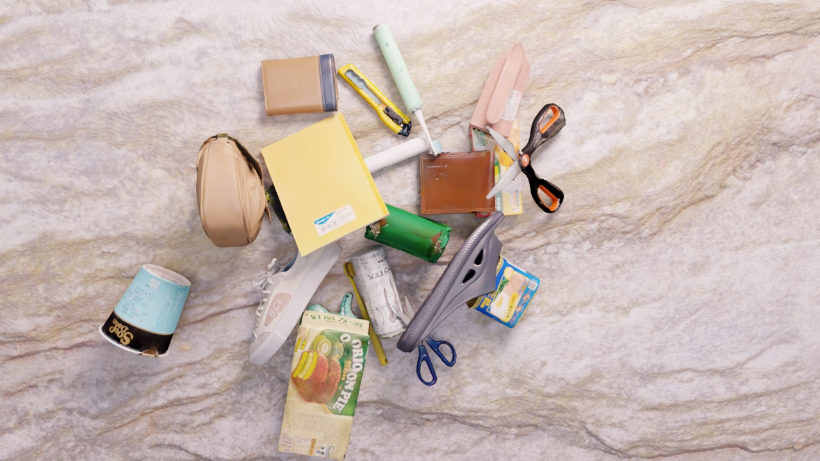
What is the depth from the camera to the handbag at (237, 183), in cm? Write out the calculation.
Edges: (219, 133), (240, 246)
Actual span across the line of sight ≈ 16.7 cm
Apparent span = sqrt((240 - 219)^2 + (246 - 133)^2) = 115 px
Focal length ≈ 590 px
Depth = focal length * actual span / apparent span = 590 * 16.7 / 115 = 85.7 cm
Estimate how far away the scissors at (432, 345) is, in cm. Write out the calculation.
Edges: (391, 304), (451, 366)
Actual span across the line of sight ≈ 14.3 cm
Apparent span = sqrt((451 - 391)^2 + (366 - 304)^2) = 86 px
Depth = focal length * actual span / apparent span = 590 * 14.3 / 86 = 98.1 cm
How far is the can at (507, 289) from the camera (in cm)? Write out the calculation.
Edges: (518, 267), (489, 317)
Actual span across the line of sight ≈ 9.6 cm
Apparent span = sqrt((518 - 489)^2 + (317 - 267)^2) = 58 px
Depth = focal length * actual span / apparent span = 590 * 9.6 / 58 = 97.7 cm
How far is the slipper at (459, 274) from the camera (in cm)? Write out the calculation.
Edges: (502, 213), (408, 352)
Actual span across the line of sight ≈ 26.5 cm
Apparent span = sqrt((502 - 408)^2 + (352 - 213)^2) = 168 px
Depth = focal length * actual span / apparent span = 590 * 26.5 / 168 = 93.1 cm
